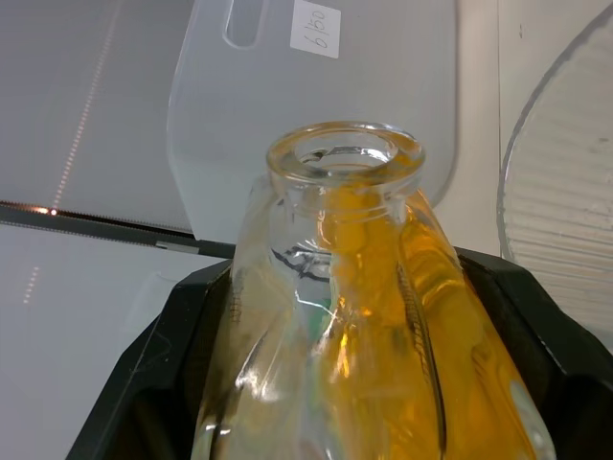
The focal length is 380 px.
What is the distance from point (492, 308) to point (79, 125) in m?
0.84

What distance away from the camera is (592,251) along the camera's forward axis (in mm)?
170

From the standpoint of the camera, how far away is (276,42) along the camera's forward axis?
0.30 meters

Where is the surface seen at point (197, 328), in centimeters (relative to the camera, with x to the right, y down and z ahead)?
(-1.9, 1.7, 6.6)

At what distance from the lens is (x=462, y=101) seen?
323 mm

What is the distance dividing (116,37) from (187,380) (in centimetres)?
89.8

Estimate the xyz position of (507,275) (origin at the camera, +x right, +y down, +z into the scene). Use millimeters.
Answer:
(39, 9, 73)

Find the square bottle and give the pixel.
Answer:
(354,316)

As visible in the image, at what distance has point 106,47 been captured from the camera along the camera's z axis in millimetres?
762

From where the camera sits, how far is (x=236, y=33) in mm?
301

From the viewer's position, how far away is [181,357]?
0.200 ft

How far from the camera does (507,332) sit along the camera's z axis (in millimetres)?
68

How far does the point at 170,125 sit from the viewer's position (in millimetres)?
284

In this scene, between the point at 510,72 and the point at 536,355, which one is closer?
the point at 536,355

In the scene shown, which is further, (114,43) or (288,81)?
(114,43)

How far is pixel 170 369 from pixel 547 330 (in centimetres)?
6.2

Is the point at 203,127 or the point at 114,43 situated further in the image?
the point at 114,43
